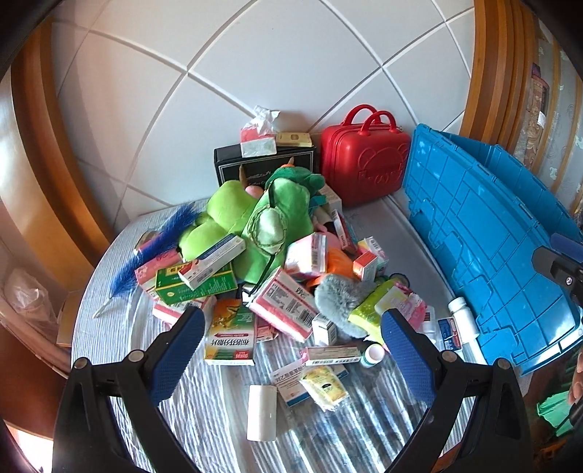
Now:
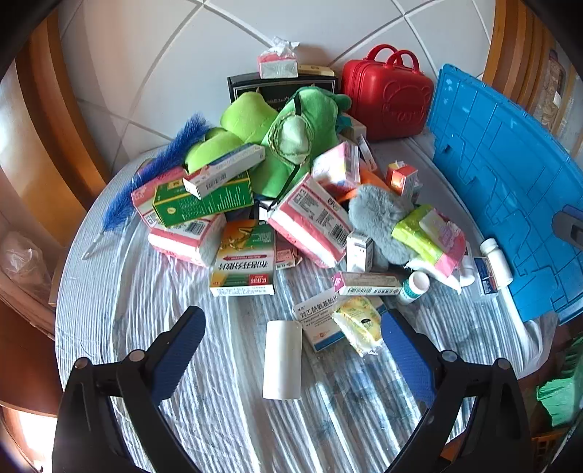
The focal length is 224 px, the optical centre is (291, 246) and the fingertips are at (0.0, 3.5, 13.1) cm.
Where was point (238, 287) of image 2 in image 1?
[226, 360]
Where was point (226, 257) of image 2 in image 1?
[216, 334]
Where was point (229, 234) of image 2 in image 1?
[219, 312]
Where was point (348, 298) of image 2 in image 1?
[314, 367]
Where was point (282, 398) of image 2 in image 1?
[262, 440]
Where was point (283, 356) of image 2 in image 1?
[262, 411]
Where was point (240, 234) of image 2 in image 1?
[228, 313]
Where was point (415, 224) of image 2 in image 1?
[370, 308]
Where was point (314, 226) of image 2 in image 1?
[284, 314]
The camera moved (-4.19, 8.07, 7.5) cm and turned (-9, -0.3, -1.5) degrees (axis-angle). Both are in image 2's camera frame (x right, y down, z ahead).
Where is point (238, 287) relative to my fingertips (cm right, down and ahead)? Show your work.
Match in image 1: (226, 360)
Lens distortion: too large to triangulate
Depth by eye ≈ 27.6 cm
Right of the camera ≈ -6.6 cm
Down from the camera ≈ 5.2 cm
From the fingertips = (right, down, depth) − fingertips = (-6.6, 5.2, 27.6) − (0.0, 3.5, 13.1) = (-6.6, 1.7, 14.5) cm
Would closing now pinch that exact spot? no
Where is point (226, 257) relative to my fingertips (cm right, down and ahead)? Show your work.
Match in image 1: (216, 334)
Lens distortion: too large to triangulate
Depth by eye ≈ 31.4 cm
Right of the camera ≈ -9.4 cm
Down from the camera ≈ 1.6 cm
From the fingertips = (right, down, depth) − fingertips = (-9.4, 1.6, 31.4) − (0.0, 3.5, 13.1) = (-9.4, -1.9, 18.3) cm
Would closing now pinch that exact spot? no
